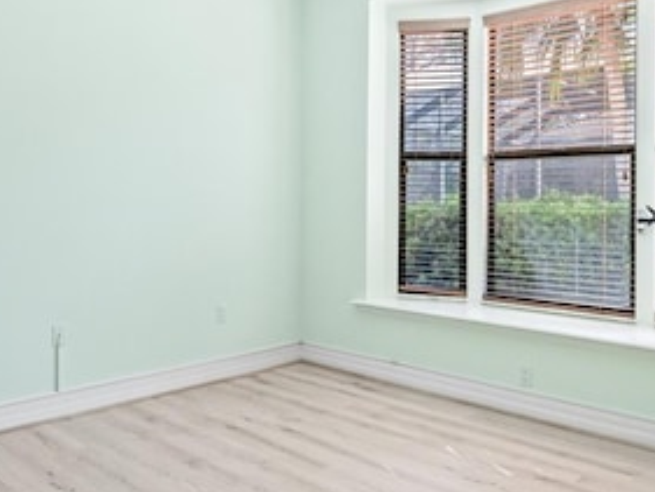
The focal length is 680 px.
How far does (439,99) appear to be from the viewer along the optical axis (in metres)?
4.68

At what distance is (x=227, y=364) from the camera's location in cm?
443

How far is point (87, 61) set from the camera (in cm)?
352

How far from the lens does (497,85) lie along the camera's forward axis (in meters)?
4.54

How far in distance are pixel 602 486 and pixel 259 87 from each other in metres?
3.00

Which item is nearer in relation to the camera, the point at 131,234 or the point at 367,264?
the point at 131,234

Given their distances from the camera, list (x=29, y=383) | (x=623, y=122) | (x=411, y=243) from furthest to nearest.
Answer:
(x=411, y=243) → (x=623, y=122) → (x=29, y=383)

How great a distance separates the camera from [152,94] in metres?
3.87

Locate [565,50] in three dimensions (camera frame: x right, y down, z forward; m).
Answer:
(1.42, -1.19, 4.26)

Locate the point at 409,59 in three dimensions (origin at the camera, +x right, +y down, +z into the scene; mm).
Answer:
(544, -1291, 4716)

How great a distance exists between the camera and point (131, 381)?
3.86 metres

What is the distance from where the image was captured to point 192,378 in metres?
4.20

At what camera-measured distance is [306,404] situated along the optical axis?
3.93m

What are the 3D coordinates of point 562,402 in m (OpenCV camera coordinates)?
(1.19, 0.80, 3.79)

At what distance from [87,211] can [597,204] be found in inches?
115

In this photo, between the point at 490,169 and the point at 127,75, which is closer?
the point at 127,75

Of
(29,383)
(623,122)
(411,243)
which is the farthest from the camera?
(411,243)

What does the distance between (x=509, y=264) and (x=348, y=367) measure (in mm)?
1235

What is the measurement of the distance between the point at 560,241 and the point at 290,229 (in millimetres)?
1742

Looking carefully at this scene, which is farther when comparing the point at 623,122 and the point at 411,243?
the point at 411,243

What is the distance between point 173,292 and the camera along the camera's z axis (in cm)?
409

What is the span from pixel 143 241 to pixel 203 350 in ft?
2.78

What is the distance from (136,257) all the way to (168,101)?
37.5 inches
